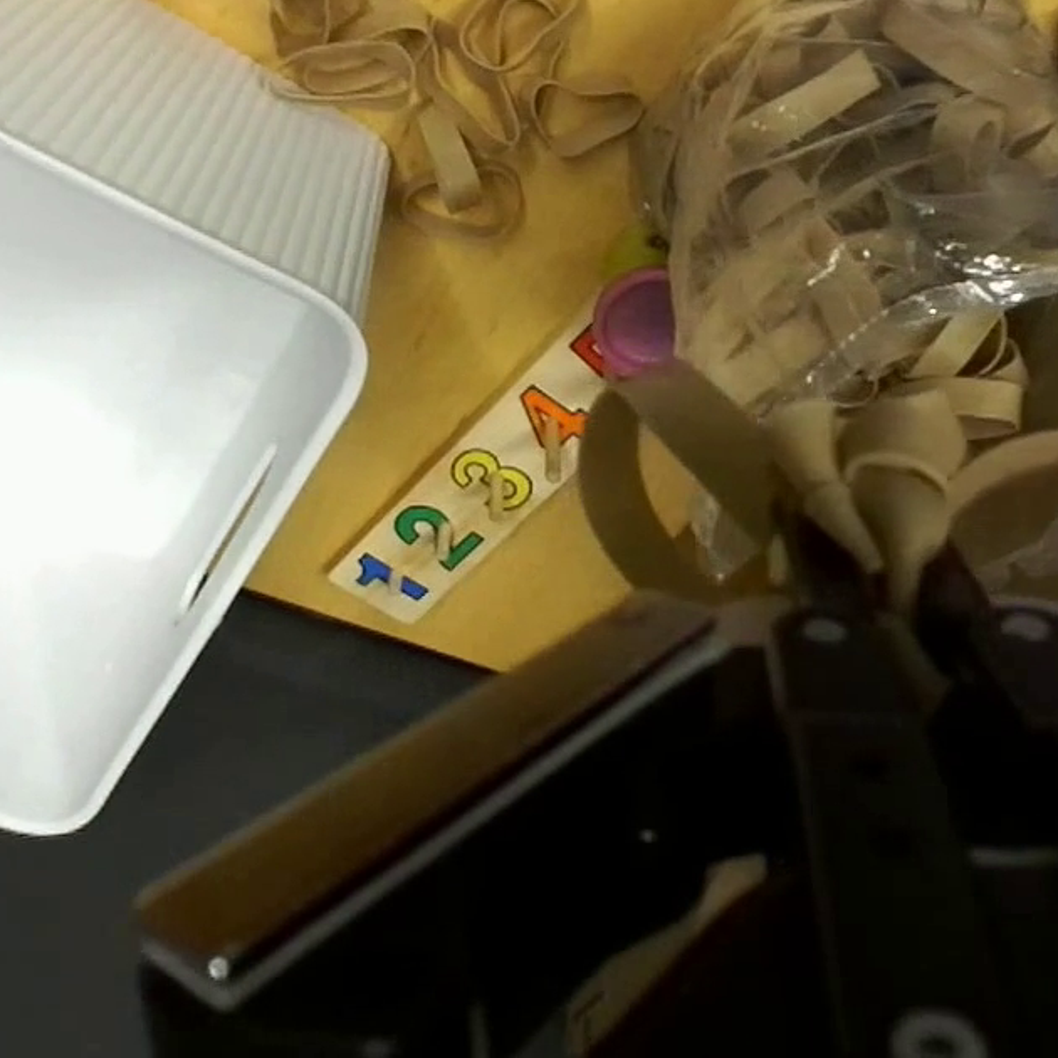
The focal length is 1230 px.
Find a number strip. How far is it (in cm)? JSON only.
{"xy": [486, 477], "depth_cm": 59.0}
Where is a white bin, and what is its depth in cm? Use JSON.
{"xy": [130, 99], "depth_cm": 39.3}
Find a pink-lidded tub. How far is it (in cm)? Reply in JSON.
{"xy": [637, 321], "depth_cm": 49.7}
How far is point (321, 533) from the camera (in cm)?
61.1
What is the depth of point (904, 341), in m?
0.295
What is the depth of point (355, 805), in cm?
9.9
